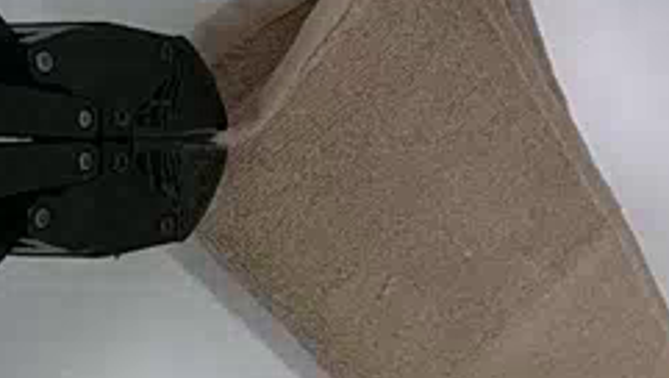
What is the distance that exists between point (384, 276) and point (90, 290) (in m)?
0.107

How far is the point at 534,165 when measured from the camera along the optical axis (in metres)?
0.258

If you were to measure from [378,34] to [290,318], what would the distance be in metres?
0.118

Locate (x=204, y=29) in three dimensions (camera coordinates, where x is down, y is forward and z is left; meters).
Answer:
(-0.058, 0.221, 0.046)

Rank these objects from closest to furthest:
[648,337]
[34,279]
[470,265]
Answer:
[34,279] → [470,265] → [648,337]

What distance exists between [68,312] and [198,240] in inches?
1.93

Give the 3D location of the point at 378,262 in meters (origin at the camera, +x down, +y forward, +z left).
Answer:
(0.029, 0.244, -0.019)

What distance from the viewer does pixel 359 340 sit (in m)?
0.254

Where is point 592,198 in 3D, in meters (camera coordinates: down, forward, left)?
(0.005, 0.280, -0.126)

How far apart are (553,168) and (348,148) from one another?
10.2 centimetres

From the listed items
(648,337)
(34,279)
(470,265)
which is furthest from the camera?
(648,337)

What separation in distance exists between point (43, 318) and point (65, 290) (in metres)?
0.011

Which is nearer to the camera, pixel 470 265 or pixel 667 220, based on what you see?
pixel 470 265

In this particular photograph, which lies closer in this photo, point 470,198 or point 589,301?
point 470,198

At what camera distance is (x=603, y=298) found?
0.299m

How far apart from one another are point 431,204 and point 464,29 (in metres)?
0.071

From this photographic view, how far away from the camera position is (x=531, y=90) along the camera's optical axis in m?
0.245

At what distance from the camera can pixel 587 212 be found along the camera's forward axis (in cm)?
28.0

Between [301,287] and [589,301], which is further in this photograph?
[589,301]

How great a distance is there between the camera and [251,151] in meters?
0.217

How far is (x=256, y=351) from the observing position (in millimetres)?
261

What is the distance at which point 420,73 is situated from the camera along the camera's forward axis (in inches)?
8.88

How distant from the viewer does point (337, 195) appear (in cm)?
22.9
